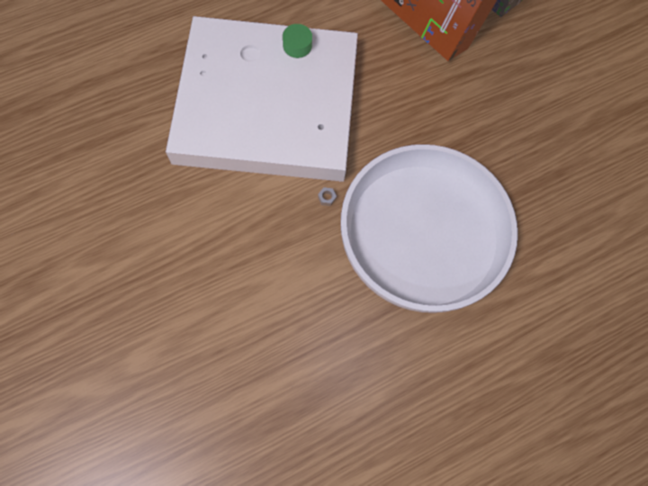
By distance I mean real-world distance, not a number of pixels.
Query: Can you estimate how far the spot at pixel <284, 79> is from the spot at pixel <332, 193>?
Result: 4.1 inches
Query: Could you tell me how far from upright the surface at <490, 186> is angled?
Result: 9°
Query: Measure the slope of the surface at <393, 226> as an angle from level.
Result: 0°
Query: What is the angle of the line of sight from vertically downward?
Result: 18°
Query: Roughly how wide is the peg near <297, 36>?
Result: 1.0 inches
